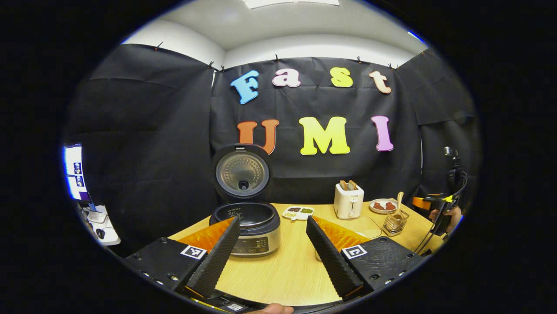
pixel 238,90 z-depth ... 107 centimeters
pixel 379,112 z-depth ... 83 centimeters
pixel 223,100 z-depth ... 107 centimeters
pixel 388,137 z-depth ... 81 centimeters
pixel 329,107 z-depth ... 93 centimeters
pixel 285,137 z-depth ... 98 centimeters
